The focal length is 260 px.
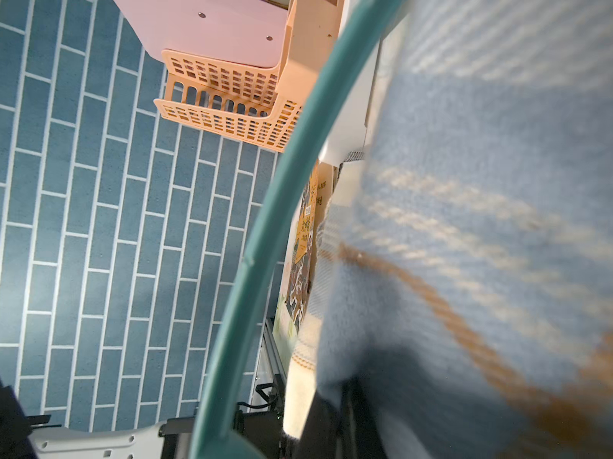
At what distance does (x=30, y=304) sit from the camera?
550mm

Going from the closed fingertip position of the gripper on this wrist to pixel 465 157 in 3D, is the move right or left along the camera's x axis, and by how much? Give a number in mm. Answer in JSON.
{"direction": "right", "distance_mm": 23}

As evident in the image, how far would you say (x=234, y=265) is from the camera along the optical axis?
64.2 centimetres

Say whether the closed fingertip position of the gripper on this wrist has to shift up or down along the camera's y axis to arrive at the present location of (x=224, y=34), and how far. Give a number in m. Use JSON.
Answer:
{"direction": "up", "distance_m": 0.319}

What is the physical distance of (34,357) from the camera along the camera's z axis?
0.559 meters

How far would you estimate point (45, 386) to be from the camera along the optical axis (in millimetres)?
566

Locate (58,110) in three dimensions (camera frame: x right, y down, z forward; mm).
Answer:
(-456, -205, 535)

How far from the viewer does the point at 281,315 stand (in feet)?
1.723

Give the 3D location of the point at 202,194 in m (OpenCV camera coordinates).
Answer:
(-0.230, -0.072, 0.609)

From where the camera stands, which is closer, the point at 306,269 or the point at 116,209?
the point at 306,269

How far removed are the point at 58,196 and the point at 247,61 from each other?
43.8 centimetres

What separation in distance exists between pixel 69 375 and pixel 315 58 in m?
0.737

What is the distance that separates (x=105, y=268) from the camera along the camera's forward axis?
57.7 centimetres

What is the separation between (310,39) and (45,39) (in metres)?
0.531

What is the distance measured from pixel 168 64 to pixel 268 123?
0.213 m

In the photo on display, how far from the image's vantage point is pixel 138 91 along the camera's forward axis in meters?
0.562

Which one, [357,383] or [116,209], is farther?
[116,209]

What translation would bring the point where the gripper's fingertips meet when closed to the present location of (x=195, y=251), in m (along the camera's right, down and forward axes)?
(-0.260, -0.005, 0.525)

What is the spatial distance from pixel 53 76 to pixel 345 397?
72.1 centimetres

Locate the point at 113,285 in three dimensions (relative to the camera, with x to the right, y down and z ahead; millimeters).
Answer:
(-404, 112, 583)

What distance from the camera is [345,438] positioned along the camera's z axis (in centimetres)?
6.3

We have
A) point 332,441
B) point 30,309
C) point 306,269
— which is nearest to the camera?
point 332,441

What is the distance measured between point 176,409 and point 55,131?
60.3 cm

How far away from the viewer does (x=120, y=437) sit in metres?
0.314

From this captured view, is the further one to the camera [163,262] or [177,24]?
[163,262]

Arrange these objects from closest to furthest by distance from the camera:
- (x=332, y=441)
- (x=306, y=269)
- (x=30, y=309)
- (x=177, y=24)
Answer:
(x=332, y=441) → (x=306, y=269) → (x=177, y=24) → (x=30, y=309)

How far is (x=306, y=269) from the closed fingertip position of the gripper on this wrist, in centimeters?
25.6
